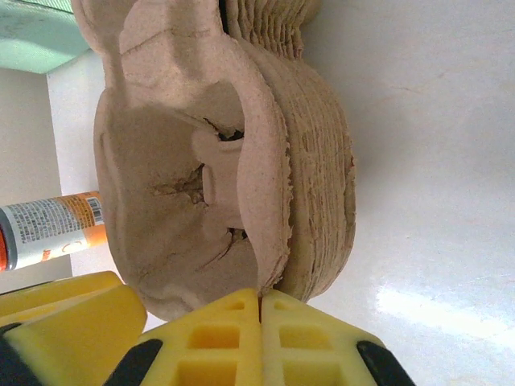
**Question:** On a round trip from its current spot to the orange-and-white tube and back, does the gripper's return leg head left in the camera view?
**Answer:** no

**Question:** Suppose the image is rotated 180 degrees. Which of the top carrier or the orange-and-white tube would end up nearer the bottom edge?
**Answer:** the top carrier

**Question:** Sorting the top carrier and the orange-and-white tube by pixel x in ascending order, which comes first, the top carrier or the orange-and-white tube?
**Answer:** the orange-and-white tube

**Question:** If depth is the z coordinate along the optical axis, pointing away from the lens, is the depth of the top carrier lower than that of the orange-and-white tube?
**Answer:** yes

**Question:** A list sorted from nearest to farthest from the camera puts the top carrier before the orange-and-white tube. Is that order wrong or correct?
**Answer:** correct

